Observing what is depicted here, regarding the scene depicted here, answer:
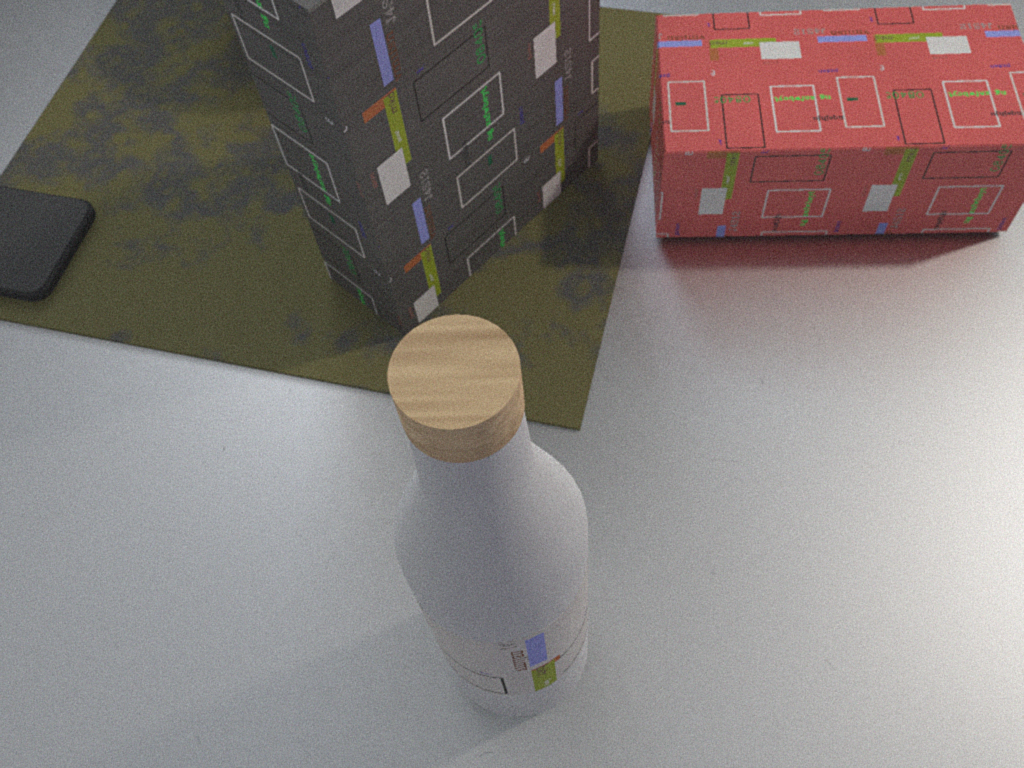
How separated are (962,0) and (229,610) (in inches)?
21.77

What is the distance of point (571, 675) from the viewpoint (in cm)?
38.3

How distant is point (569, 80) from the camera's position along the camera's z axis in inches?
18.72

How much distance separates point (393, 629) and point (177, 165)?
1.027 feet

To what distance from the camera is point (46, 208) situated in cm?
54.7

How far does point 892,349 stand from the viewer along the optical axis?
0.476 meters

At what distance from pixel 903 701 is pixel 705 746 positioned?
83 millimetres

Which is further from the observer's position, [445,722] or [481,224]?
[481,224]

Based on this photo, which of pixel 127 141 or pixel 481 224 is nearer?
pixel 481 224

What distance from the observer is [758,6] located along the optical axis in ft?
1.989

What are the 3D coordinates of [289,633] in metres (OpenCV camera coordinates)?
(-0.098, 0.110, 0.425)

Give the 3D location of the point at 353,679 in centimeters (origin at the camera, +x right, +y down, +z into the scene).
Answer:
(-6.8, 12.7, 41.3)

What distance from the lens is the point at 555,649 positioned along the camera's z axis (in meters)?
0.331

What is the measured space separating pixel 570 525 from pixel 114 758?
249 millimetres

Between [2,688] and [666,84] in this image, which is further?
[666,84]

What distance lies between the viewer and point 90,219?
545mm

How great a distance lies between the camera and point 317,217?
1.520 feet

